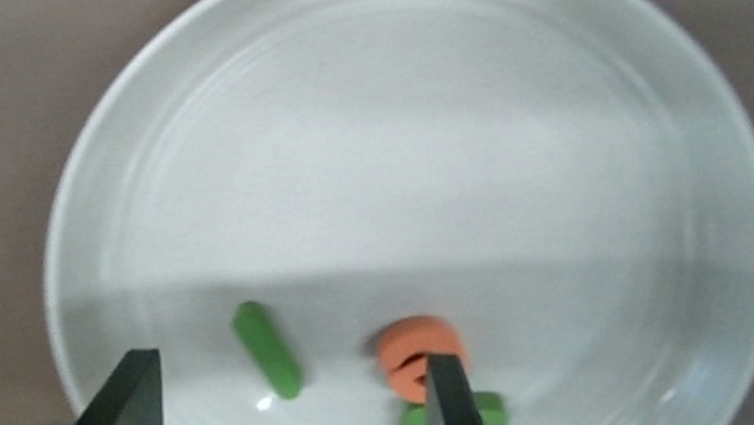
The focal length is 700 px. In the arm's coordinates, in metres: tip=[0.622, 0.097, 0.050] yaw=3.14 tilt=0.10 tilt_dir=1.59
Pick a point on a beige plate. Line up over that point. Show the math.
Beige plate: pixel (213, 150)
Going straight down, the gripper lands at: (305, 297)
Offset right in the image ≈ -0.025 m
Offset up in the image ≈ 0.047 m
Image right, in the arm's axes = (cos(yaw), sin(yaw)) = (cos(3.14), sin(3.14)) = (-1.000, 0.002)
Image up, in the arm's axes = (-sin(yaw), cos(yaw)) = (-0.002, -1.000)
Move = offset right · image right + offset up · image up = -0.025 · (-1.000, 0.002) + 0.047 · (-0.002, -1.000) = (0.025, -0.047) m
New position = tip + move = (0.622, 0.097) + (0.025, -0.047) = (0.647, 0.050) m
Distance to move = √(0.025² + (-0.047)²) = 0.053 m
Lined up before moving (within 0.02 m)? 0.053 ≥ 0.02, so no
